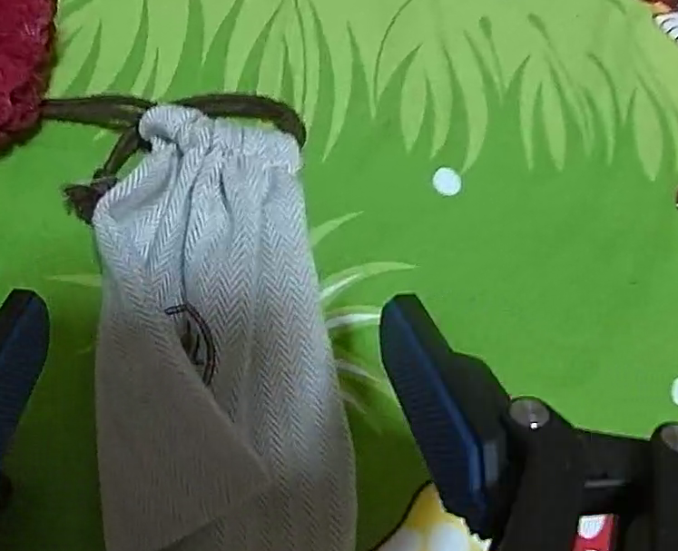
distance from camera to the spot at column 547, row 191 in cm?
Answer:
The camera sees the spot at column 547, row 191 at a depth of 19.0 cm.
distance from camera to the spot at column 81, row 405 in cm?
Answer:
The camera sees the spot at column 81, row 405 at a depth of 13.8 cm.
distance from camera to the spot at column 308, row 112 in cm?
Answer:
The camera sees the spot at column 308, row 112 at a depth of 18.2 cm.
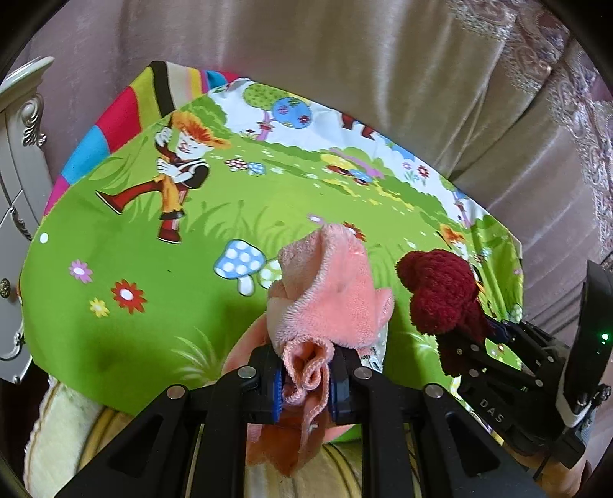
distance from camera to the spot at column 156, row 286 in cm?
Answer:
The camera sees the spot at column 156, row 286 at a depth of 18.1 cm.
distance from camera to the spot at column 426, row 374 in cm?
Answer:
The camera sees the spot at column 426, row 374 at a depth of 23.3 cm.
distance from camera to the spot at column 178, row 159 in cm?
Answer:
The camera sees the spot at column 178, row 159 at a depth of 28.3 cm.
